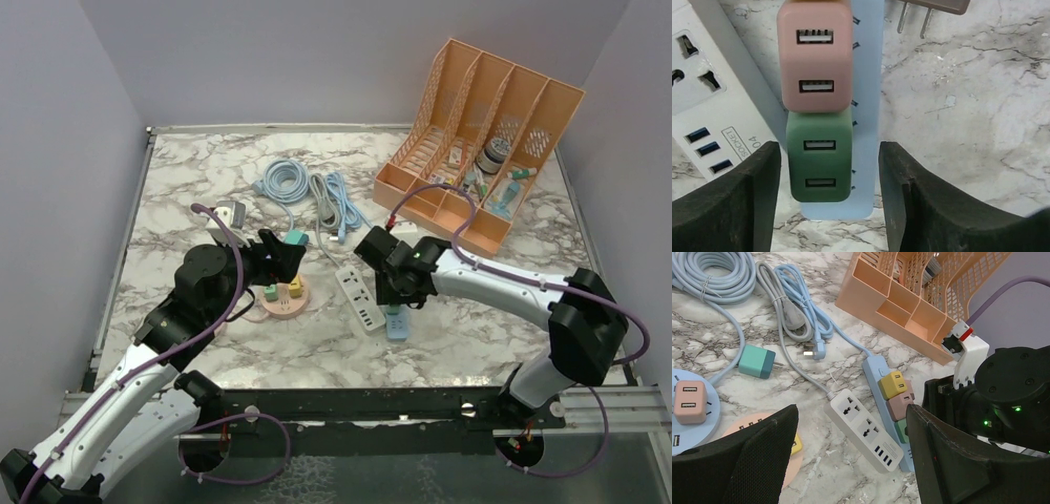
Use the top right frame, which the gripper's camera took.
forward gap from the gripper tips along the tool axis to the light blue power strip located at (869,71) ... 1.6 inches
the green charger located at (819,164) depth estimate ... 5.5 inches
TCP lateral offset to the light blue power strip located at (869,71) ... right 0.7 inches
